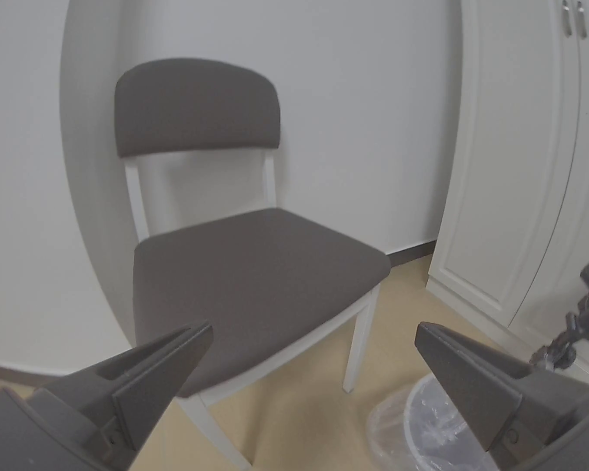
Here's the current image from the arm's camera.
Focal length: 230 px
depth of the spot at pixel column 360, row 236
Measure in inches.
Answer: 36.7 in
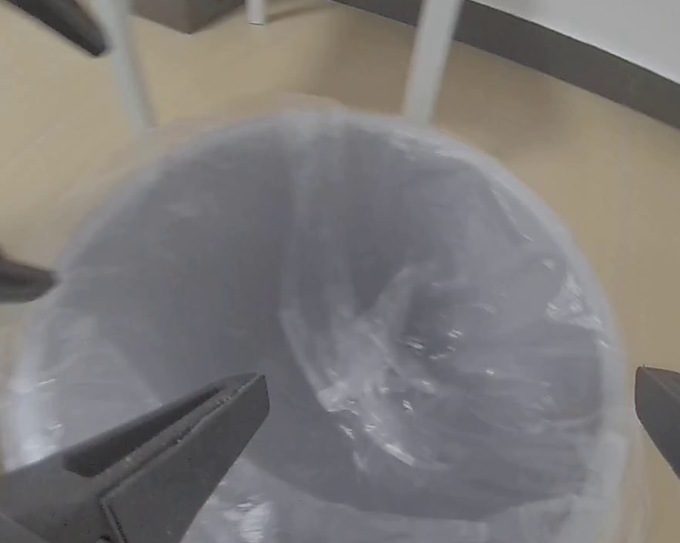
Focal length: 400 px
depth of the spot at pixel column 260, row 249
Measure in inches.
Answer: 9.6 in
